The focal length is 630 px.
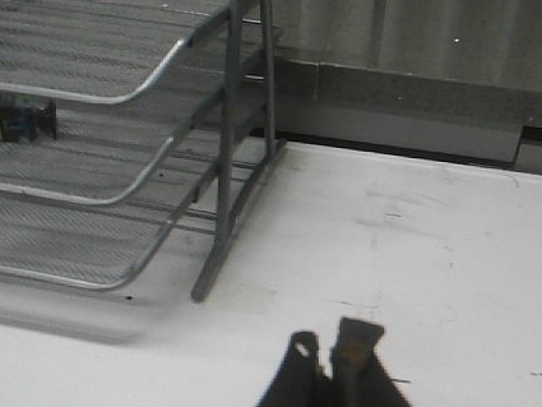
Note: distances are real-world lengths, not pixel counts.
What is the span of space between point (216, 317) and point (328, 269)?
4.11 inches

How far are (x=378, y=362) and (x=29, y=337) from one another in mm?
373

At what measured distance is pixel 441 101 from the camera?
64.3 centimetres

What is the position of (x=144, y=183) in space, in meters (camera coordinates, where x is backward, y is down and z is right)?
(-0.385, -0.012, -0.075)

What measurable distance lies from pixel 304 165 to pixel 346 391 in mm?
577

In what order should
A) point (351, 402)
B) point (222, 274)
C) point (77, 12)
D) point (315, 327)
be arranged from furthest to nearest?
point (77, 12) → point (222, 274) → point (315, 327) → point (351, 402)

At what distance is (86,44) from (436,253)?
321mm

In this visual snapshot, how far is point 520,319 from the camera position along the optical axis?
456 millimetres

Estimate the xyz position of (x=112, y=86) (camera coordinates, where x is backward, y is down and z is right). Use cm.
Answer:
(-38.7, -7.0, -9.4)

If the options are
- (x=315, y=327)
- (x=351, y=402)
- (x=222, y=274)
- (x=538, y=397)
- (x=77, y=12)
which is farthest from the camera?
(x=77, y=12)

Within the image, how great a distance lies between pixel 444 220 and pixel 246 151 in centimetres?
20.7

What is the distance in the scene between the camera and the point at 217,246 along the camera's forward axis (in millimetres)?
495

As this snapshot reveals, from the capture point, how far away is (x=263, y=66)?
0.57 meters

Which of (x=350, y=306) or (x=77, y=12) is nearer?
(x=350, y=306)

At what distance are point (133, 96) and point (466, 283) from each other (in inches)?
11.52

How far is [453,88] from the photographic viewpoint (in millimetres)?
633

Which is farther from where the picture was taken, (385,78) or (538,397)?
(385,78)

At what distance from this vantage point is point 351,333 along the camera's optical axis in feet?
0.35

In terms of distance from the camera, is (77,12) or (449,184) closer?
(77,12)

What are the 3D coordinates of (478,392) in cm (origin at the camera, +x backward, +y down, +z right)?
(-39.3, 12.0, 13.2)

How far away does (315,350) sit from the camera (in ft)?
0.33

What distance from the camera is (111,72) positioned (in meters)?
0.41

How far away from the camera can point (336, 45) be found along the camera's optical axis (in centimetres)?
71.6
